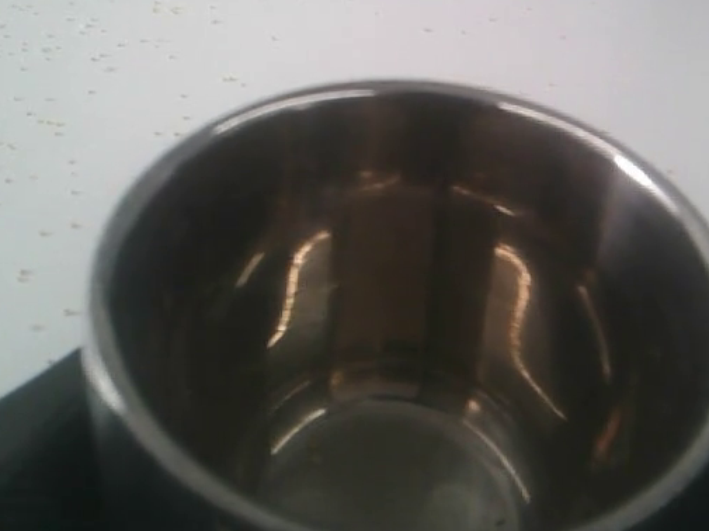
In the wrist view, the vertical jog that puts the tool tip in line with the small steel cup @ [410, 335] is 14 mm up.
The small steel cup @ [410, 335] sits 103 mm from the camera.
